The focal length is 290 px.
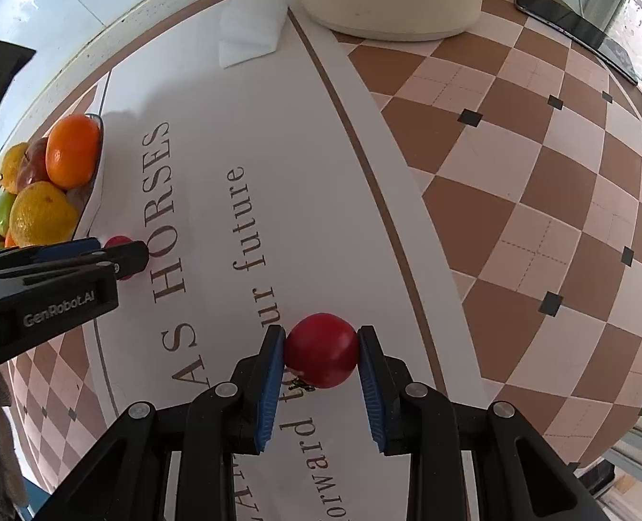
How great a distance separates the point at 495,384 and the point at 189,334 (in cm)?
17.1

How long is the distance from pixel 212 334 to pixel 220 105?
0.154 meters

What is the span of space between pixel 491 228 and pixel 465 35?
0.158 meters

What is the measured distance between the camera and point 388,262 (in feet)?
0.467

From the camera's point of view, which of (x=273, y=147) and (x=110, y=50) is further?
(x=110, y=50)

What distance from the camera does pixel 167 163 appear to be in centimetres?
18.0

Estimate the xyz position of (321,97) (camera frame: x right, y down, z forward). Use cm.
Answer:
(0.0, -10.2, 16.5)

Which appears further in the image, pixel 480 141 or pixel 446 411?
pixel 480 141

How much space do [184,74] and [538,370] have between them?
331mm

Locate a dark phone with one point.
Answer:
(574,30)

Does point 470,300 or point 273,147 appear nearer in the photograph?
point 470,300

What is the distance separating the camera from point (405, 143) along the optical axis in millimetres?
150

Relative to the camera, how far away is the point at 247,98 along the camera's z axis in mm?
176

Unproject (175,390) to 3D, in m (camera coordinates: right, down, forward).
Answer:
(-0.089, 0.080, 0.153)

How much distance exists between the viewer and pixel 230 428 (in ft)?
0.211

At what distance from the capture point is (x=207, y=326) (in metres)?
0.155

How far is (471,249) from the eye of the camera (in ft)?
0.444

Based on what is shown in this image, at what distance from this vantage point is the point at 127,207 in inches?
7.16
